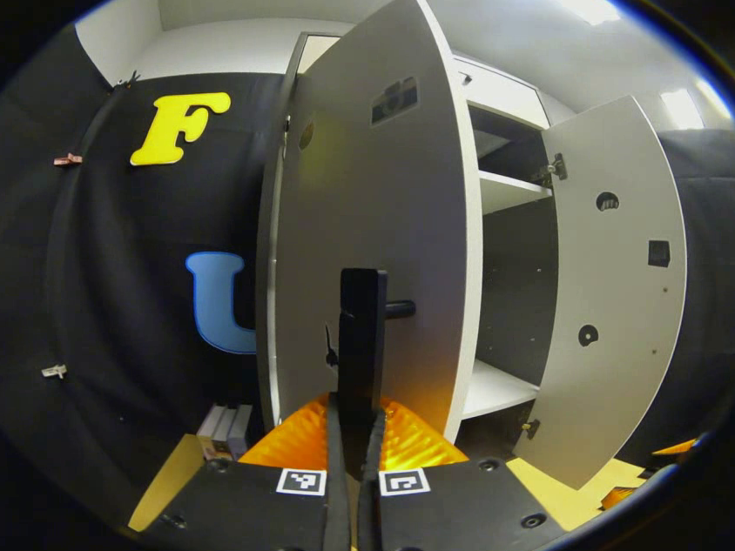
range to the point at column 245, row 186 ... 0.558 meters
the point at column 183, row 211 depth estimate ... 0.508 meters
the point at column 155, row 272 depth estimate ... 0.490 meters
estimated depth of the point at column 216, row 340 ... 0.553 meters
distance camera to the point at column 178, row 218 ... 0.505 meters
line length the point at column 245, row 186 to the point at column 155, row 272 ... 0.306 meters
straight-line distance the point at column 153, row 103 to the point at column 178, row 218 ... 0.416 meters
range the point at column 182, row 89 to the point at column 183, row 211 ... 0.429 meters
